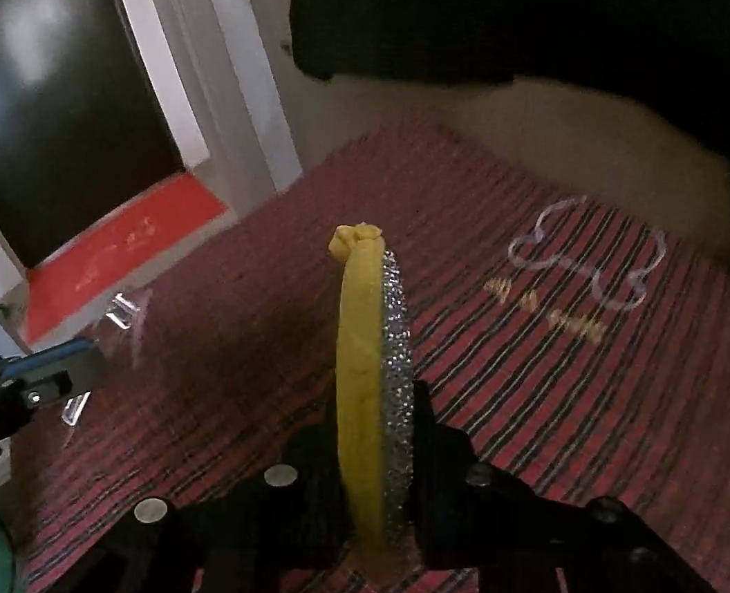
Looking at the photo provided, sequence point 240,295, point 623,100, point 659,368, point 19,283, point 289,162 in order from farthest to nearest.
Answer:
point 19,283
point 289,162
point 240,295
point 623,100
point 659,368

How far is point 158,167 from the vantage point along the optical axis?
1.899 m

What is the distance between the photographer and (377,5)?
33.8 cm

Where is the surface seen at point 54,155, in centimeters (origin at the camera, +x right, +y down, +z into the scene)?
(-147.2, -64.7, 153.6)

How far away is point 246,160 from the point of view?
28.49 inches

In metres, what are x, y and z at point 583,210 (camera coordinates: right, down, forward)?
(0.180, -0.070, 0.312)

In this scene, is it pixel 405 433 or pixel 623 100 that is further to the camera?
pixel 623 100

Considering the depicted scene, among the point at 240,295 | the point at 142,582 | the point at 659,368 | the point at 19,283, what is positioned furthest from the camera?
the point at 19,283

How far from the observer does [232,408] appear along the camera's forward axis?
255mm

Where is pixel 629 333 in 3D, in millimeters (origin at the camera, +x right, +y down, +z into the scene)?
(160, 24, 223)

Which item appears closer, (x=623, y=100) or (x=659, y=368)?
(x=659, y=368)

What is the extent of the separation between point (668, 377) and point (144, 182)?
87.02 inches

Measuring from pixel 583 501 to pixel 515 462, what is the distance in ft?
0.134

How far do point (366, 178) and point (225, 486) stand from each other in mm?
306

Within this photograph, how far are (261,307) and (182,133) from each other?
1.937 meters

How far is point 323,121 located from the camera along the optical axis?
631mm

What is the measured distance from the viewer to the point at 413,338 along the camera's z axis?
0.263 m

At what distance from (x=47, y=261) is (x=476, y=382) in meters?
2.251

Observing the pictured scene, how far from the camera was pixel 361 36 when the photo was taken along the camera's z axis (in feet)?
1.224

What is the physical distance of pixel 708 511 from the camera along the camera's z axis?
0.134 metres

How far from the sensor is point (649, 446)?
0.171 metres

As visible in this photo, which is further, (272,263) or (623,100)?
(272,263)

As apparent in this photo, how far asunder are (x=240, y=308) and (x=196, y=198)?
1.582 metres
